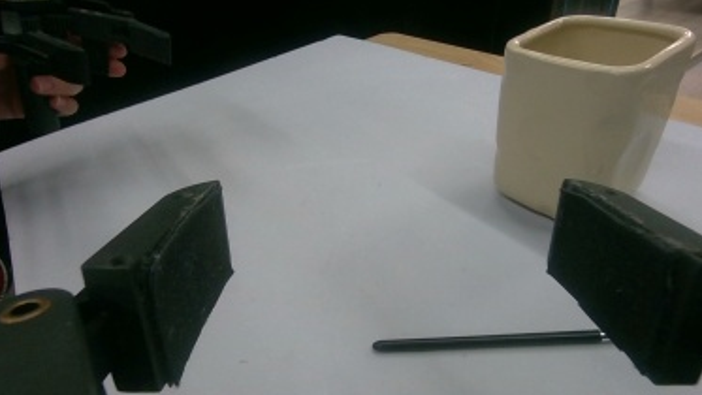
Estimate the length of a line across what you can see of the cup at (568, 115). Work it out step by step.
Physical size ~ 9.5 cm
Edge pixels: (500, 107), (664, 127)
Size in the image = sqrt((664 - 500)**2 + (127 - 107)**2) = 165 px
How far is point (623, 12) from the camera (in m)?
2.752
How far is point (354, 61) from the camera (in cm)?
57.4
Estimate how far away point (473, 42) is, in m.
1.335
